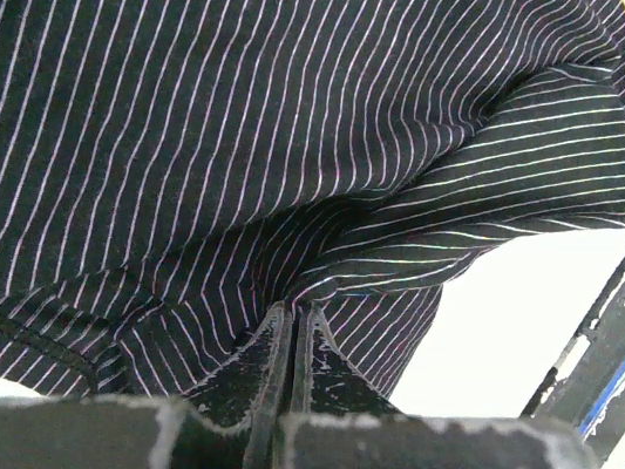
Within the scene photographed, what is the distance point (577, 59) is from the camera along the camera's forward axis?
0.206 meters

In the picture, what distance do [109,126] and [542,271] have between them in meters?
0.214

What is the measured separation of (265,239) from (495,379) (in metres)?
0.173

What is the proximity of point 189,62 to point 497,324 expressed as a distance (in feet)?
0.637

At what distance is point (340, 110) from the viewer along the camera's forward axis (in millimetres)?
168

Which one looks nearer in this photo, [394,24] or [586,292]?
[394,24]

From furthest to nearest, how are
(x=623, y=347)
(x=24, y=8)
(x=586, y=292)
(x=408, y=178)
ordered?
(x=623, y=347) > (x=586, y=292) > (x=408, y=178) > (x=24, y=8)

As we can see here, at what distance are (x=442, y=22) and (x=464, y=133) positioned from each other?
39mm

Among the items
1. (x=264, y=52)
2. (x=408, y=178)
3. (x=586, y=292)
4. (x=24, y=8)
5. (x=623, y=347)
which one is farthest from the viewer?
(x=623, y=347)

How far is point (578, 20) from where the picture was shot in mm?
198

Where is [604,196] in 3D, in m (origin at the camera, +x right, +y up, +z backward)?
(0.113, 0.015, -0.193)

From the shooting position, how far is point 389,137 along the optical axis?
17.3 centimetres

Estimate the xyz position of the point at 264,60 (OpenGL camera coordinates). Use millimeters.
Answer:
(-14, 52, -153)

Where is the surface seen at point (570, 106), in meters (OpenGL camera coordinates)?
(0.098, 0.049, -0.191)

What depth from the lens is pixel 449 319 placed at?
0.777 feet

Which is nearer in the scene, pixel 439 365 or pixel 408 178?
pixel 408 178

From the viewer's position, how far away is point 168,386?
15.1 centimetres

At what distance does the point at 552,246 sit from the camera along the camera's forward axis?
0.253 meters

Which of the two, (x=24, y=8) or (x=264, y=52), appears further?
(x=264, y=52)

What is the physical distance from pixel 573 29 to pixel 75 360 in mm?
219

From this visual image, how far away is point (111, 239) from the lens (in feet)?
0.467

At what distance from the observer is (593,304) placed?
0.947ft
